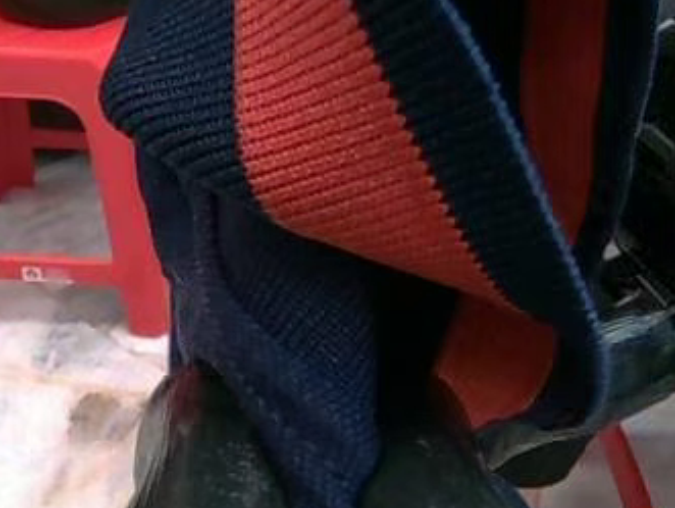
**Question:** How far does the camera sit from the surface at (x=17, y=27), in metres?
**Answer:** 0.965 metres

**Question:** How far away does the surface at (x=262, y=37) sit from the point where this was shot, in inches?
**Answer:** 2.5 inches

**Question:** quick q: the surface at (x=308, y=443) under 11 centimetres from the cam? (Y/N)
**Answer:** Y

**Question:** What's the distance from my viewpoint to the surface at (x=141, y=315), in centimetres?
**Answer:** 114.1 centimetres

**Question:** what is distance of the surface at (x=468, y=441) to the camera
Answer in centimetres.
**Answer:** 7.0 centimetres

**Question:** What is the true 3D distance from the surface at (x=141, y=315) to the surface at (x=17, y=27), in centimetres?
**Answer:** 40.8 centimetres

